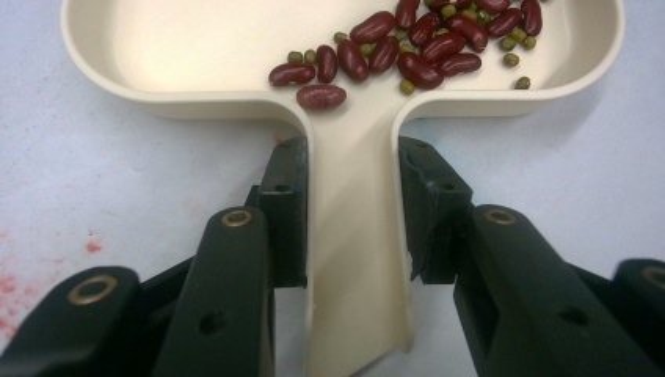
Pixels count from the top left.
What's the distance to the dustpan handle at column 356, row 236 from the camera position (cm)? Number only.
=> 9.9
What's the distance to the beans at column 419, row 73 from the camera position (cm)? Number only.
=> 10.7
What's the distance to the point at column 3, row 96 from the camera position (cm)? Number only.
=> 12.0
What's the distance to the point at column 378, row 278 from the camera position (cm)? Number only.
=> 9.6
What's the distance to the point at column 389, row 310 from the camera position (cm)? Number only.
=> 9.4
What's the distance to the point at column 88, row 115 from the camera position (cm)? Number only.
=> 12.0
